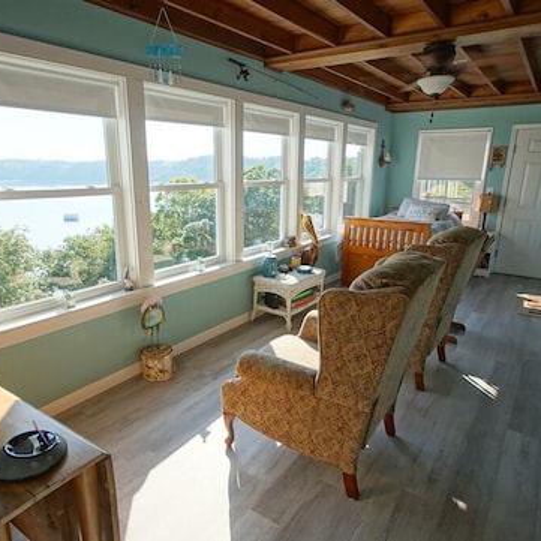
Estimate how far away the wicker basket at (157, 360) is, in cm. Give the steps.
Opposite edges: (157, 344), (157, 381)
Actual span ≈ 26.2 cm
Span in the image = 381 − 344 = 37 px
Focal length ≈ 410 px
Distance from the camera = focal length × actual span ÷ span in the image = 410 × 26.2 ÷ 37 = 290.3 cm
